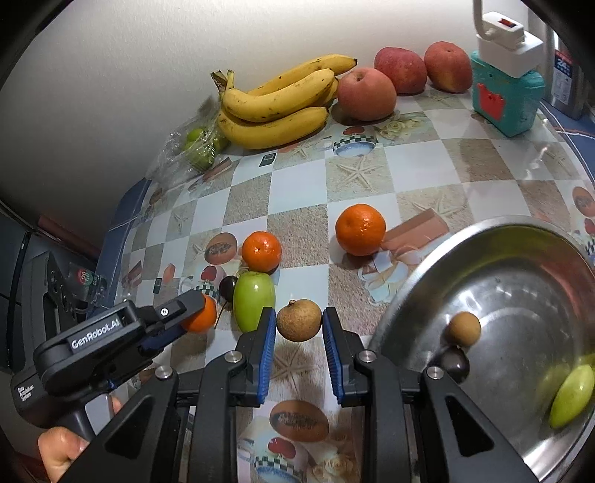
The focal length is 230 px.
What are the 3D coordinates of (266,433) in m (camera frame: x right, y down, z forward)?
(-0.027, 0.160, 0.157)

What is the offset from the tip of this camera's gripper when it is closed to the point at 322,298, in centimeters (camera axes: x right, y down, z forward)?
(2.0, -0.1, 5.8)

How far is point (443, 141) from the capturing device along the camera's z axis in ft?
0.601

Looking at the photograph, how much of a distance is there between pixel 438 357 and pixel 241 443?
0.190 meters

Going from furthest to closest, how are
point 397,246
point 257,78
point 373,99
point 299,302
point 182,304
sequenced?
1. point 257,78
2. point 373,99
3. point 397,246
4. point 182,304
5. point 299,302

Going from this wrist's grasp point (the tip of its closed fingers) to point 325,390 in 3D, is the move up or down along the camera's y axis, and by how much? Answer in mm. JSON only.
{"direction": "down", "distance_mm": 70}

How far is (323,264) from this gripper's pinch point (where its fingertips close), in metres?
0.078

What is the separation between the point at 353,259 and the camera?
0.615 ft

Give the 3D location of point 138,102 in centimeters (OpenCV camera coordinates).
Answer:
(-34.5, -33.6, 32.3)

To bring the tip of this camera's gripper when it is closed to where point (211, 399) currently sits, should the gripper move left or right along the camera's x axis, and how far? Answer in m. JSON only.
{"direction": "left", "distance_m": 0.027}

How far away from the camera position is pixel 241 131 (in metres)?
0.282

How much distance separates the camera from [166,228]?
338 millimetres

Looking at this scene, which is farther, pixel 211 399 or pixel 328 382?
pixel 328 382

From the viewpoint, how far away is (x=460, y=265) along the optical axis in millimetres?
130

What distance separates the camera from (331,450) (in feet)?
0.431

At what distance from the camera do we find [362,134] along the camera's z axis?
0.232 metres

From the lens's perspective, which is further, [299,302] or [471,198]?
[471,198]

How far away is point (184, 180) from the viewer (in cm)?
38.3

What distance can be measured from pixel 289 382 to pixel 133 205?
596 mm

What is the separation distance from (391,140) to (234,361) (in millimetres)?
248

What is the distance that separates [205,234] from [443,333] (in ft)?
0.936

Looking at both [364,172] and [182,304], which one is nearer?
[182,304]

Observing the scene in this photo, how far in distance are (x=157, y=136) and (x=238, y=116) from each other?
1.021 ft

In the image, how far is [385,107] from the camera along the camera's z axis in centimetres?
20.7

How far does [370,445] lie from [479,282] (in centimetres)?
15.2

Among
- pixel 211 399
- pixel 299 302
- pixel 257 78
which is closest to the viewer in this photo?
pixel 211 399

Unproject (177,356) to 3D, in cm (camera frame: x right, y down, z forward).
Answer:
(-14.6, 12.4, 23.4)
